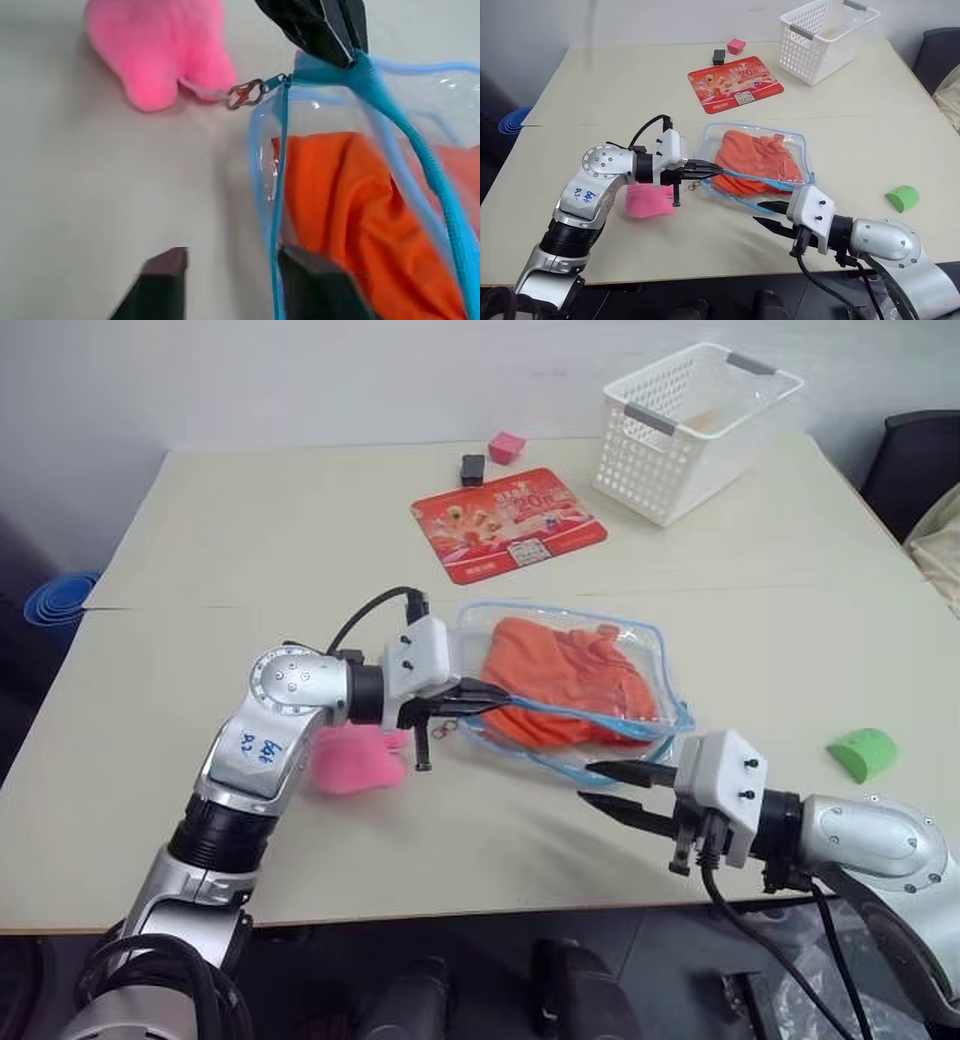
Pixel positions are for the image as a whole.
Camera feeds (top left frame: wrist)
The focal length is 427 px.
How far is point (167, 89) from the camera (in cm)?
24.9
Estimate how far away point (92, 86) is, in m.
0.278
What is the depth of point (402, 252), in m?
0.187
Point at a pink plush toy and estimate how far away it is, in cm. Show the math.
Pixel: (162, 36)
Opposite edges: (98, 54), (222, 30)
Span in pixels = √((222 − 98)² + (54 − 30)²) = 126 px
Physical span ≈ 7.7 cm
Depth = focal length × physical span / span in pixels = 427 × 7.7 / 126 = 26.1 cm
